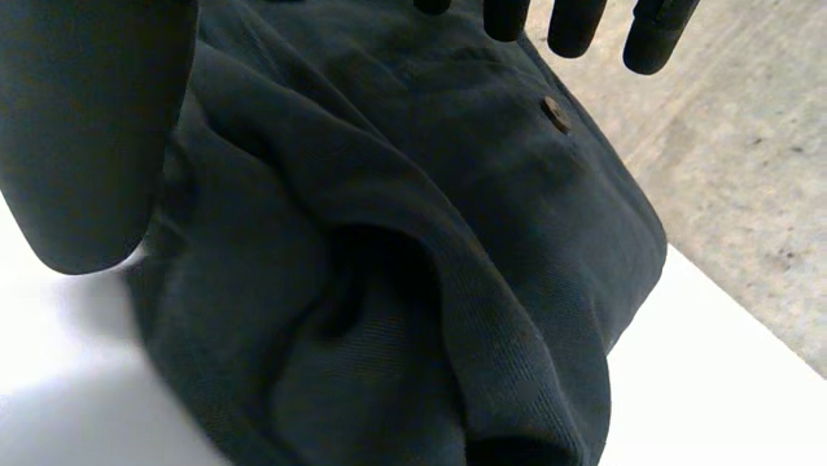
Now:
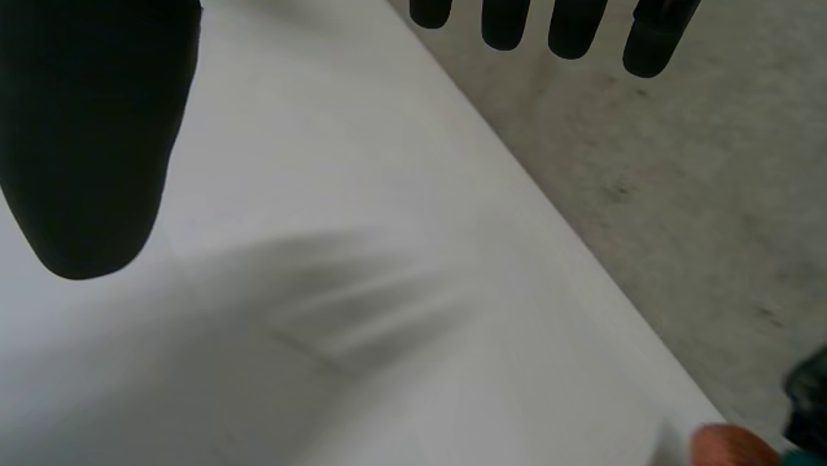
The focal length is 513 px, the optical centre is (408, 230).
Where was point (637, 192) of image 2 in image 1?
[809, 256]
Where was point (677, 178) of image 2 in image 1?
out of view
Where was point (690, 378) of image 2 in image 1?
out of view
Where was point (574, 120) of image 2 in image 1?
[719, 185]
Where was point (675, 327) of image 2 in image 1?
out of view
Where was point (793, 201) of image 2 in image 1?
out of view
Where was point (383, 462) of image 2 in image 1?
out of view
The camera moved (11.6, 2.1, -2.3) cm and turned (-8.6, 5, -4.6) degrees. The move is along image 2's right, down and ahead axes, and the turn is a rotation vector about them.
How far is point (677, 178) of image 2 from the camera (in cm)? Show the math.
Same point in image 1: out of view, so can't triangulate
Depth: about 59.3 cm
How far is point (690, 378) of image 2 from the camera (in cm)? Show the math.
Same point in image 1: out of view, so can't triangulate
Depth: about 59.9 cm
